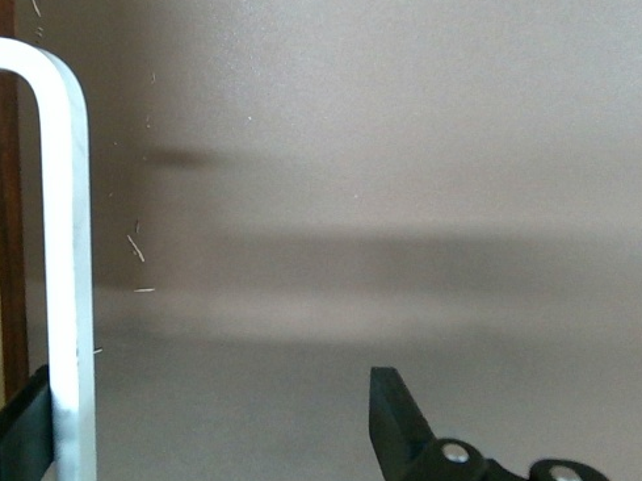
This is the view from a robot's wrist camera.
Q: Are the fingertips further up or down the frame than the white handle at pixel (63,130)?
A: down
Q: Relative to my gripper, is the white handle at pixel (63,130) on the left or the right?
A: left
